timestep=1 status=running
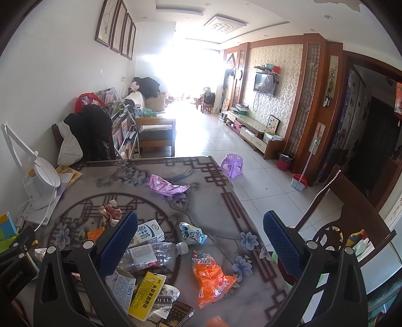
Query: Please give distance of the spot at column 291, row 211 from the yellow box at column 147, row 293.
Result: 1.76 metres
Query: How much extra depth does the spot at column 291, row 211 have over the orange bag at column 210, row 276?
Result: 1.26 metres
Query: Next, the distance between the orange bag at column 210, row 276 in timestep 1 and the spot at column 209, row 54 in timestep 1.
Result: 5.61 metres
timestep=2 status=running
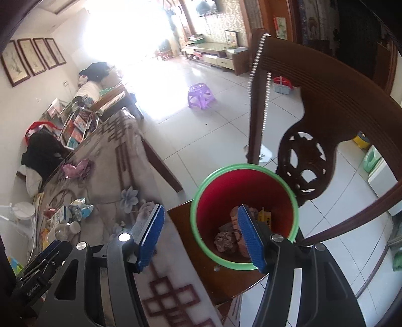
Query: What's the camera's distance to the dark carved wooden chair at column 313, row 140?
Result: 0.24 metres
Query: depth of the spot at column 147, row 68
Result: 3.59 metres
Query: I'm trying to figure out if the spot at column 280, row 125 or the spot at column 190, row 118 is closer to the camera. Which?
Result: the spot at column 280, row 125
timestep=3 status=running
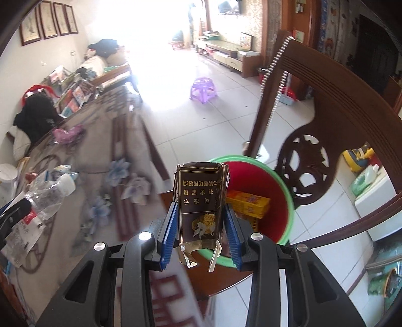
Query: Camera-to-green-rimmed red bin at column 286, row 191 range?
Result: 0.31 metres
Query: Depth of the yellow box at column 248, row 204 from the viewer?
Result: 0.37 metres
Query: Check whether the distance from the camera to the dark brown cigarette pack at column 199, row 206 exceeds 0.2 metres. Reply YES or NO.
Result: NO
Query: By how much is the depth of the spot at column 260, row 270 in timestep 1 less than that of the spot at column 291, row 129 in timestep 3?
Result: 1.00 metres
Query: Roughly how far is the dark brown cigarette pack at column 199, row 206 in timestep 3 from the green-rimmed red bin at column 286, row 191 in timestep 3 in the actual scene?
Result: 0.27 metres
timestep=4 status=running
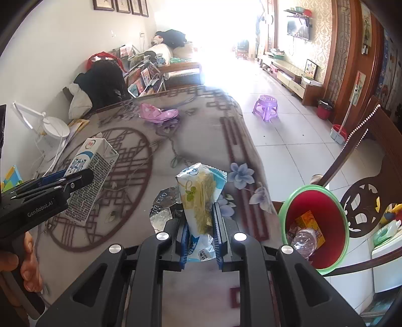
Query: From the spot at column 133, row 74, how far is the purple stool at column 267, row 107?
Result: 1.43 metres
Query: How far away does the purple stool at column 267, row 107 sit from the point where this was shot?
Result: 1.53 metres
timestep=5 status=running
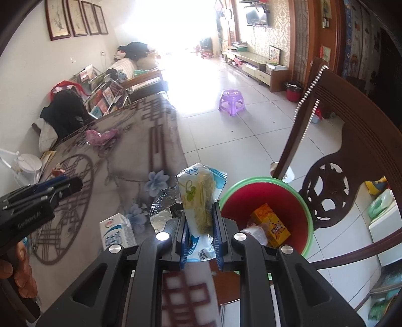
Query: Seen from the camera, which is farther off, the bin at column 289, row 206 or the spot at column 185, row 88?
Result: the spot at column 185, row 88
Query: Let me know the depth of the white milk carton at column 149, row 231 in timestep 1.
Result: 0.35 metres
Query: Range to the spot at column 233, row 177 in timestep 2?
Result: 0.39 metres
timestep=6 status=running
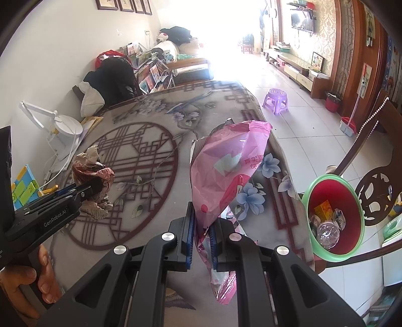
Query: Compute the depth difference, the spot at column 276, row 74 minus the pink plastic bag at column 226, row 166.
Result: 2.25 metres
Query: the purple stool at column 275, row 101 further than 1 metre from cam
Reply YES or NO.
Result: YES
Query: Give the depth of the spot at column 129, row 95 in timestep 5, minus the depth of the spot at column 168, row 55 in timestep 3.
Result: -1.50 metres
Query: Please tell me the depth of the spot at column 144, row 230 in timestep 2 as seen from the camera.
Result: 0.08 metres
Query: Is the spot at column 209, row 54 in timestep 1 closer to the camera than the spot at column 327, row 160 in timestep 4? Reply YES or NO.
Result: NO
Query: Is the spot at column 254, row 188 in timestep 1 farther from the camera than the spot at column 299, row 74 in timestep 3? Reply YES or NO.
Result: YES
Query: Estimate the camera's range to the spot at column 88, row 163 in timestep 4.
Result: 0.15 metres
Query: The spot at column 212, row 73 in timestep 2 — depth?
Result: 2.23 metres
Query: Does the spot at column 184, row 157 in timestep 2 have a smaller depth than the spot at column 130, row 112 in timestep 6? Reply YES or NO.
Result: NO
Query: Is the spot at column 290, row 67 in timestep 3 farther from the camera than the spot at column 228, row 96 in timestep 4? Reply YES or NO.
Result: NO
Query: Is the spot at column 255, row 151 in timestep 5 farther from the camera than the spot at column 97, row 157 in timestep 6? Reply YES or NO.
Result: YES
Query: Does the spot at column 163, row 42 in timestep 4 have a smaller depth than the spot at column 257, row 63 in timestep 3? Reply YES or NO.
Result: NO
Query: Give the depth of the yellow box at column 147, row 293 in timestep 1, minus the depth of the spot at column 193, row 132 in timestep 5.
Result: -1.36 metres
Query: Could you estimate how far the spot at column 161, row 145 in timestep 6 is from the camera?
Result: 0.39 metres
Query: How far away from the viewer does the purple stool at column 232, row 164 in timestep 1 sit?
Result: 1.92 metres
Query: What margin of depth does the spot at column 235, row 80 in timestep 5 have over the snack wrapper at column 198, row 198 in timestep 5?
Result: 2.26 metres
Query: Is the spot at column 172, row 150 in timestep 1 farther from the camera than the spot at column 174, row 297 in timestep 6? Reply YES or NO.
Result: YES
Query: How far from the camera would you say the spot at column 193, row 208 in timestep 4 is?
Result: 0.10 metres
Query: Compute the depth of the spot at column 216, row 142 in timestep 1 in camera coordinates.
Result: 2.85 metres
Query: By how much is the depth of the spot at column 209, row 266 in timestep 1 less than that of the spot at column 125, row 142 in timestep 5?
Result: 0.15 metres
